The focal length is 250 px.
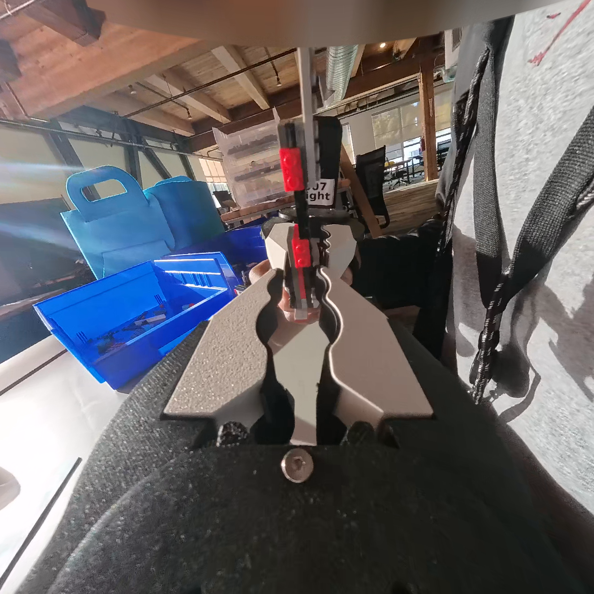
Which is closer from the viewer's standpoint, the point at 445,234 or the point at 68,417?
the point at 445,234

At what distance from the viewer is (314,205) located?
27.8cm

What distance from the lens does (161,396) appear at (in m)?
0.068

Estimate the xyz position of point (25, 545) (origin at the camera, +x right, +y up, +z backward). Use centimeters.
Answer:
(-18.7, -17.1, -17.1)

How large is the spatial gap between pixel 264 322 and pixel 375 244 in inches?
11.03

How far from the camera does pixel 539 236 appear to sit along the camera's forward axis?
0.407 ft

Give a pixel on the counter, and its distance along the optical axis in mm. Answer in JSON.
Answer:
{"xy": [38, 418], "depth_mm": 306}

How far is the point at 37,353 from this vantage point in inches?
20.35

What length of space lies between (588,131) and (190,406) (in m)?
0.175

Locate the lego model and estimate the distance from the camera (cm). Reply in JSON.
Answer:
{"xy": [299, 257], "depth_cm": 13.2}

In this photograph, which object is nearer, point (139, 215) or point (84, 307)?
point (84, 307)

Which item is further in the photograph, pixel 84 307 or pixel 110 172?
pixel 110 172

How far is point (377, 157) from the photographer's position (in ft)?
6.992

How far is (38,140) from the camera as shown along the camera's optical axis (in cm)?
383.1

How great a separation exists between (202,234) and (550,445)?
772 millimetres

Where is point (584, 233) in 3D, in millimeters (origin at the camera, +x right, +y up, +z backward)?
(126, 28, -109)

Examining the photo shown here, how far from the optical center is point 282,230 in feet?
0.686

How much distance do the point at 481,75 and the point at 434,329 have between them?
0.229 metres

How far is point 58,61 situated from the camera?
3.133m
